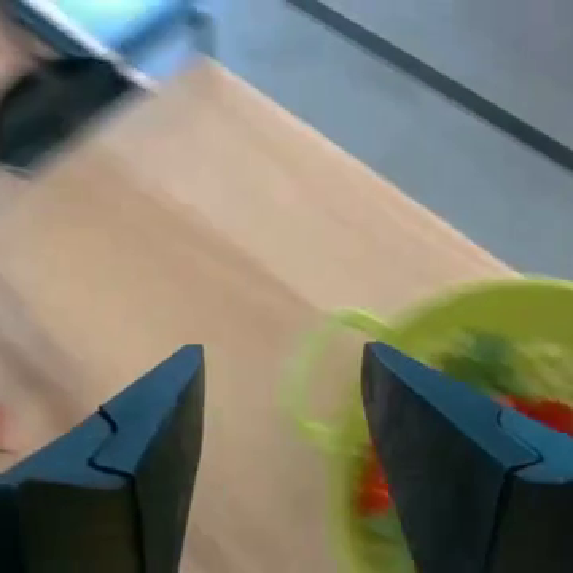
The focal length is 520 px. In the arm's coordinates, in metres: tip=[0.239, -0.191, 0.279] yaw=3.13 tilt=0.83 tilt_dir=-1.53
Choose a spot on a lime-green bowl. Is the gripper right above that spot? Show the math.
Lime-green bowl: pixel (543, 390)
Spot straight below the gripper: (286, 467)
Gap right in the picture ≈ 0.112 m
Gap up in the picture ≈ 0.027 m
Picture right, in the arm's axes = (cos(yaw), sin(yaw)) = (cos(3.13), sin(3.13)) = (-1.000, 0.012)
Picture up, in the arm's axes = (-sin(yaw), cos(yaw)) = (-0.012, -1.000)
Move = gap right · picture right + gap up · picture up = 0.112 · (-1.000, 0.012) + 0.027 · (-0.012, -1.000) = (-0.112, -0.026) m
Goal = tip + move = (0.239, -0.191) + (-0.112, -0.026) = (0.127, -0.217) m
Length of the move = √((-0.112)² + (-0.026)²) = 0.115 m
Lined up (within 0.02 m)? 0.115 ≥ 0.02, so no
